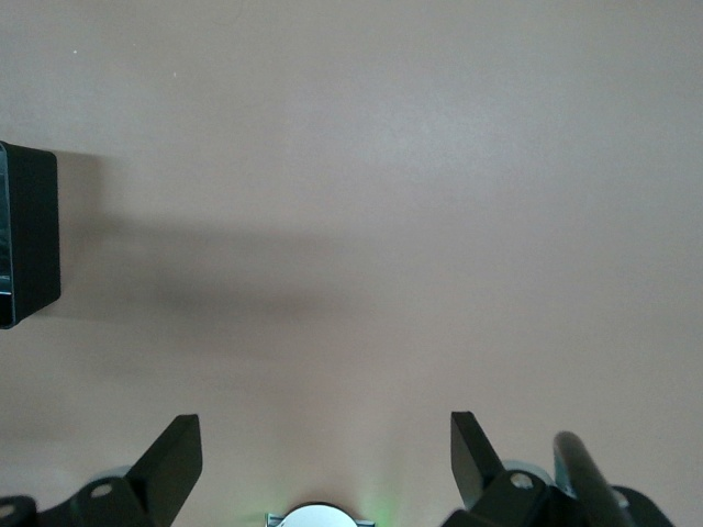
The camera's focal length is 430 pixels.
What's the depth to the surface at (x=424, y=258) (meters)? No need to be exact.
0.64 m
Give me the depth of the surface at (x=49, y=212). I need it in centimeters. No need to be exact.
61 cm
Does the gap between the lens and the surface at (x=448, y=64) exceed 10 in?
yes
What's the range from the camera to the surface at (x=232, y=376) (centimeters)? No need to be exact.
68 cm
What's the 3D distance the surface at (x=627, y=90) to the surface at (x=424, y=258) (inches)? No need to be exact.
14 in
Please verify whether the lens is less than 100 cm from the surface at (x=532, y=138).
yes
